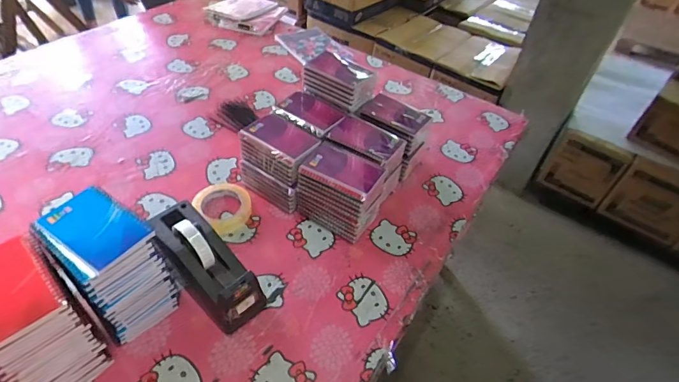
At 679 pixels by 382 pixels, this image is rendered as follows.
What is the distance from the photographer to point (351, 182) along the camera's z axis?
749 millimetres

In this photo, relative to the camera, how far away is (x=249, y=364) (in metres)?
0.58

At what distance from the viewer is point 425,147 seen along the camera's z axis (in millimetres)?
941

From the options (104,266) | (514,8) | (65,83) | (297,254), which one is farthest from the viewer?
(514,8)

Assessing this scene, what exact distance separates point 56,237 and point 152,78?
2.189 feet

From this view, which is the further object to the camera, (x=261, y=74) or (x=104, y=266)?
(x=261, y=74)

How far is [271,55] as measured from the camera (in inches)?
46.72

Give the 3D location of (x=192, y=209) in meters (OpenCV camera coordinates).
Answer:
(-0.238, 0.030, 0.654)

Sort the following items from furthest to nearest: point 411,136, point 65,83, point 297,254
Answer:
point 65,83 > point 411,136 > point 297,254

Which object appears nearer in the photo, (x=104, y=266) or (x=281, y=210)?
(x=104, y=266)

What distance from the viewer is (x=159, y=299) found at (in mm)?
589

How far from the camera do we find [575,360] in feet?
5.39

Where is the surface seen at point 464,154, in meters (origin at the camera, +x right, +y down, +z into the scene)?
(0.291, -0.084, 0.941)

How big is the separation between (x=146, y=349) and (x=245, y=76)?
29.74 inches

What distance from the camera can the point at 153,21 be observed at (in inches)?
51.30

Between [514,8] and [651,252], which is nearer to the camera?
[651,252]

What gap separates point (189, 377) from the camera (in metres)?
0.56

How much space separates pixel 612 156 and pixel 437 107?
1129mm

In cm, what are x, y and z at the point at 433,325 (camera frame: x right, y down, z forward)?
(35.1, 50.1, 150.6)

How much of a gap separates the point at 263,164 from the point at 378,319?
1.121ft

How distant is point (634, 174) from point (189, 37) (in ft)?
5.95

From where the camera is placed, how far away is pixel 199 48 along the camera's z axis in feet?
3.87

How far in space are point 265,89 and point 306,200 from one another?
1.494 ft
